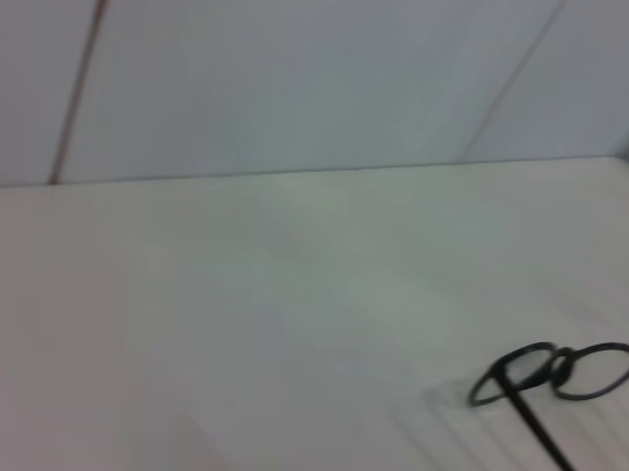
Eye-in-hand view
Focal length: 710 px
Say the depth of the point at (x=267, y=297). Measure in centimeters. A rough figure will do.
42 cm.

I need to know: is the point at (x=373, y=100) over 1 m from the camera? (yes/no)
No.

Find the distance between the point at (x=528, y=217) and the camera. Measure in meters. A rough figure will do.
0.66 m.

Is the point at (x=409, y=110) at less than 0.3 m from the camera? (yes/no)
No.

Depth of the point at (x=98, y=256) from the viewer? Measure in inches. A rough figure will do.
15 in.

